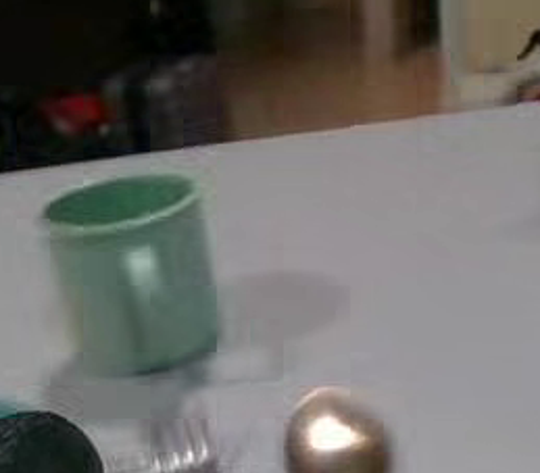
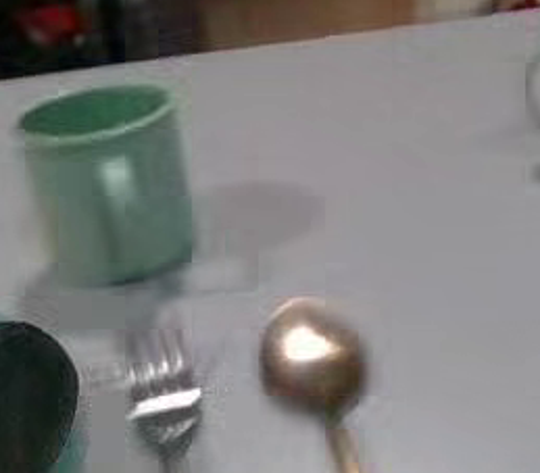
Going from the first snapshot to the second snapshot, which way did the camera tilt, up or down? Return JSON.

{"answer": "down"}

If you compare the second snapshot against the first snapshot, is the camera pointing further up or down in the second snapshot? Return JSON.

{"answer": "down"}

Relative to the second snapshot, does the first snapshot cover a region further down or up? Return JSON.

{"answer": "up"}

